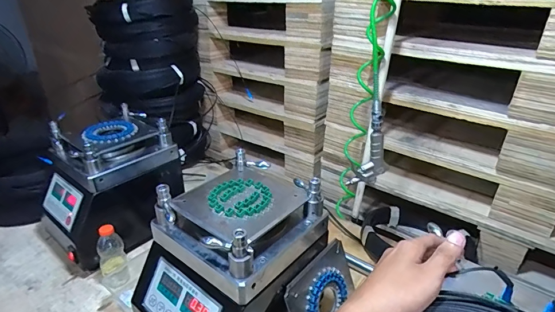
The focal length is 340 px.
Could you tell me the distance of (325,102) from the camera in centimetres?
103.7

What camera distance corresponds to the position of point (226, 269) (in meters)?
0.48

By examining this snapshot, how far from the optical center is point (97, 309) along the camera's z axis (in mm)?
696

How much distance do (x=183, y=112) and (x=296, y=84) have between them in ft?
1.28

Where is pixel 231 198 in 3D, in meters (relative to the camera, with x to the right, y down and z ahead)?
(-0.075, 0.070, 0.566)

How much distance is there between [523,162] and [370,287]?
58.5 centimetres

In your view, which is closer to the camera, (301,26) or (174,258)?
(174,258)

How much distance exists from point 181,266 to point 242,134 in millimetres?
802

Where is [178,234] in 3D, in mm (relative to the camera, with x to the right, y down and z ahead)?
(-158, 125, 550)

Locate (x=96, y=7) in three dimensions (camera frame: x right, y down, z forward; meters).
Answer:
(-0.539, -0.442, 1.024)

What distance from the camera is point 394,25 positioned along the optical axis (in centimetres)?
74.4

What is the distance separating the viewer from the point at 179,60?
1.10m

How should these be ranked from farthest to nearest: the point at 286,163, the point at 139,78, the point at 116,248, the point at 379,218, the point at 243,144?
1. the point at 243,144
2. the point at 286,163
3. the point at 139,78
4. the point at 379,218
5. the point at 116,248

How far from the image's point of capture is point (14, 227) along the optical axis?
3.095 ft

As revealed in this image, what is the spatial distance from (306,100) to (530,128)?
1.839ft

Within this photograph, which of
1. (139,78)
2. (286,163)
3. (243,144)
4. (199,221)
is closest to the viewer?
(199,221)

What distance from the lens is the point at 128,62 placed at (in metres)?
1.07

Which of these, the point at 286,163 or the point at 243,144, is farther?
the point at 243,144

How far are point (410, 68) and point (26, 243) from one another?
1163mm

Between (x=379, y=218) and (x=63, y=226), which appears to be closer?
(x=63, y=226)

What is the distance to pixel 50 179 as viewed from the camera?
847mm

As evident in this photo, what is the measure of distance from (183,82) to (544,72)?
0.94 meters

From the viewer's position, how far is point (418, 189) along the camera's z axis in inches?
36.27
